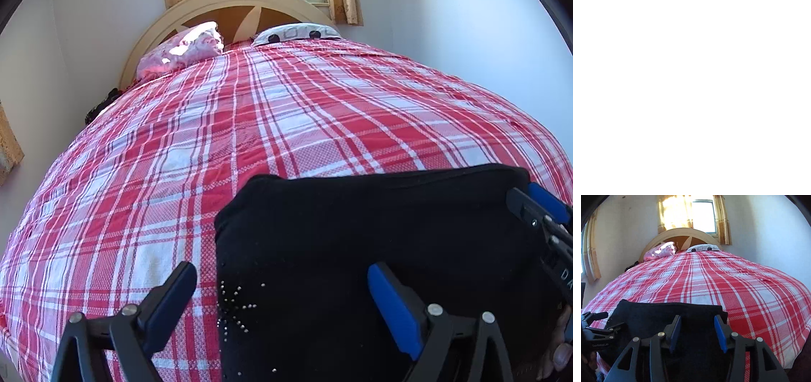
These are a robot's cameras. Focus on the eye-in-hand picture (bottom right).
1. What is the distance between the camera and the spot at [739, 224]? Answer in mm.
Approximately 1434 millimetres
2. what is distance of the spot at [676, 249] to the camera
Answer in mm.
Approximately 1674 millimetres
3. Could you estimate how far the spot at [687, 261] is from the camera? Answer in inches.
Approximately 28.1 inches
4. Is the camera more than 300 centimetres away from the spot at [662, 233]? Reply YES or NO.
NO
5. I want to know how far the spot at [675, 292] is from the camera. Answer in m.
Approximately 0.232 metres
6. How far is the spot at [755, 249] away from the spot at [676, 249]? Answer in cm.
Approximately 171.8 centimetres
